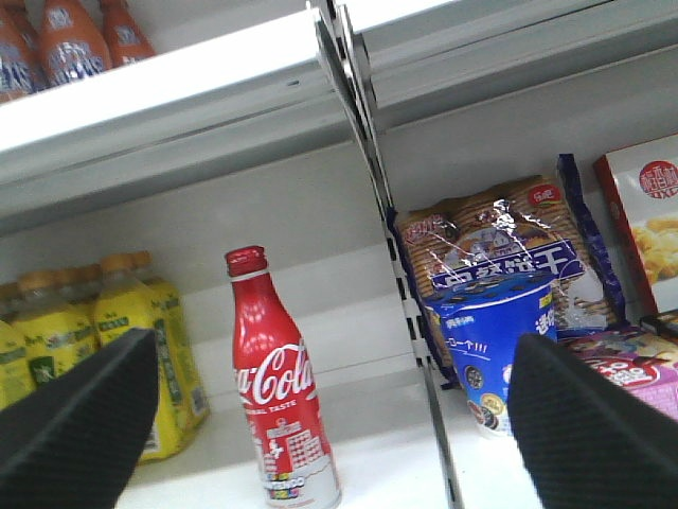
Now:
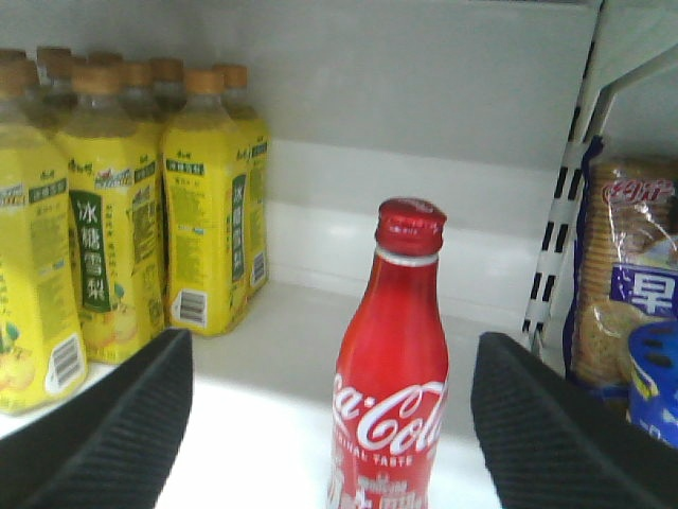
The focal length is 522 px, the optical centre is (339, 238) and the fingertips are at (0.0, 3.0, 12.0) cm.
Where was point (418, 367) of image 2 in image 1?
[276, 336]
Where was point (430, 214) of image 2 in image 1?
[251, 247]
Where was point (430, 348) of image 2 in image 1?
[280, 323]
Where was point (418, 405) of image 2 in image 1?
[284, 360]
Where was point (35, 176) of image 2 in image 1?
[2, 345]
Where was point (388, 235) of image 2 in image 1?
[232, 266]
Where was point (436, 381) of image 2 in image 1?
[292, 344]
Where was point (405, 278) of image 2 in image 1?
[250, 286]
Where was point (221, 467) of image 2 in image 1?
out of view
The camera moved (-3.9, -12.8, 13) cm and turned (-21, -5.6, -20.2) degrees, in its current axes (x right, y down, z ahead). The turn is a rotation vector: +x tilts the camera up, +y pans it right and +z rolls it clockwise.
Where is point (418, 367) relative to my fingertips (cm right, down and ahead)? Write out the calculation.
In image 1: (276, 336)
Lens distortion: small
Corrected for the turn = (276, 336) rotated by (21, 5.6, 20.2) degrees = (331, 127)
Parallax in y = 127 - 367 = -240 px
Pixels from centre = 127 - 238 = -111 px
Depth = (focal length × move down - pixels from centre × move ahead) / parallax = (522 × (-12.8) - (-111) × 13) / (-240) = (-6681.6 - (-1443)) / (-240) = -5238.6 / (-240) = 21.8 cm
Right of the camera = (x - centre x) × depth / focal length = (418 - 339) × 21.8 / 522 = 3.3 cm
Down from the camera = (y - centre y) × depth / focal length = (367 - 238) × 21.8 / 522 = 5.4 cm
Offset = (right, down, depth) - fingertips = (3.3, 5.4, 21.8) - (0.0, 3.0, 12.0) = (3.3, 2.4, 9.8) cm
If I closed now, would that point be between the fingertips? no
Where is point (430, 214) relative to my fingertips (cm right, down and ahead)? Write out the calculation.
In image 1: (251, 247)
Lens distortion: small
Corrected for the turn = (251, 247) rotated by (21, 5.6, 20.2) degrees = (335, 28)
Parallax in y = 28 - 214 = -186 px
Pixels from centre = 28 - 238 = -210 px
Depth = (focal length × move down - pixels from centre × move ahead) / parallax = (522 × (-12.8) - (-210) × 13) / (-186) = (-6681.6 - (-2730)) / (-186) = -3951.6 / (-186) = 21.2 cm
Right of the camera = (x - centre x) × depth / focal length = (430 - 339) × 21.2 / 522 = 3.7 cm
Down from the camera = (y - centre y) × depth / focal length = (214 - 238) × 21.2 / 522 = -1.0 cm
Offset = (right, down, depth) - fingertips = (3.7, -1.0, 21.2) - (0.0, 3.0, 12.0) = (3.7, -4.0, 9.2) cm
If I closed now, would that point be between the fingertips? no
